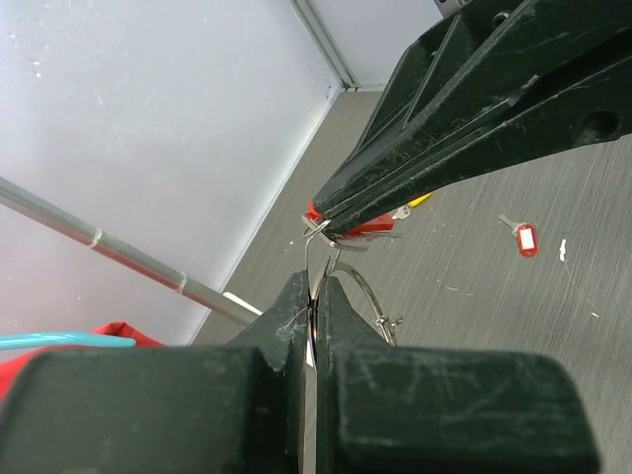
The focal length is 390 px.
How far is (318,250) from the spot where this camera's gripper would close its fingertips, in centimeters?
56.8

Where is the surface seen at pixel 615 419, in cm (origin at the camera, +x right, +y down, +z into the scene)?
(31.3, 18.9, 40.0)

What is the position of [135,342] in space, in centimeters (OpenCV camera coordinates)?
(-16.5, 9.5, 35.1)

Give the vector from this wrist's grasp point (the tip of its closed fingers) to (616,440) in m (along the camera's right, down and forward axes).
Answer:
(0.309, 0.190, 0.242)

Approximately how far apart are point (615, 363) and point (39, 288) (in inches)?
30.34

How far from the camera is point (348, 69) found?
914 mm

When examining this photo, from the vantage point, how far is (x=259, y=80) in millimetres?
780

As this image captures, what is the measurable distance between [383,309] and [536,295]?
8.26 inches

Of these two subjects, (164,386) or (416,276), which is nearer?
(164,386)

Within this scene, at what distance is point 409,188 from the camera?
0.115 metres

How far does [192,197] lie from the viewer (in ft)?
2.406

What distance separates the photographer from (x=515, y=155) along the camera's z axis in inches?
4.10

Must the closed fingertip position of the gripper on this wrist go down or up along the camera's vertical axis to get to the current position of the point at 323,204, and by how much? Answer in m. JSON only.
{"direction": "up", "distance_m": 0.028}

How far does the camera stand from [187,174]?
71.6cm

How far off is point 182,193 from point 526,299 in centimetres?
59.1

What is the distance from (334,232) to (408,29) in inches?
29.16

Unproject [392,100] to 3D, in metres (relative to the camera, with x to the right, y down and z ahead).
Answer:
(0.028, -0.051, 0.142)

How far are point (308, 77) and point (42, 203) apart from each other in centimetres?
66.8

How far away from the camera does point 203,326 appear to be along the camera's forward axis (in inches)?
30.56

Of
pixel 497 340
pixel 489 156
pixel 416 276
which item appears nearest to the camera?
pixel 489 156

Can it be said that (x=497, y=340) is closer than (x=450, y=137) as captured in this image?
No

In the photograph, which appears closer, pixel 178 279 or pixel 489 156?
pixel 489 156

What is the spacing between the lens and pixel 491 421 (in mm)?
31

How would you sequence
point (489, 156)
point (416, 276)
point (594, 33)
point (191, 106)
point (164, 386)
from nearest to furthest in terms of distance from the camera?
1. point (164, 386)
2. point (594, 33)
3. point (489, 156)
4. point (416, 276)
5. point (191, 106)

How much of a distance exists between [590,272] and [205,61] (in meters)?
0.682

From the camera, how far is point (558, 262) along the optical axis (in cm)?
49.9

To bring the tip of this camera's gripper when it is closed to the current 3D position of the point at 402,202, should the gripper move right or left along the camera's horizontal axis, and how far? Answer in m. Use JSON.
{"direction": "right", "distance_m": 0.029}
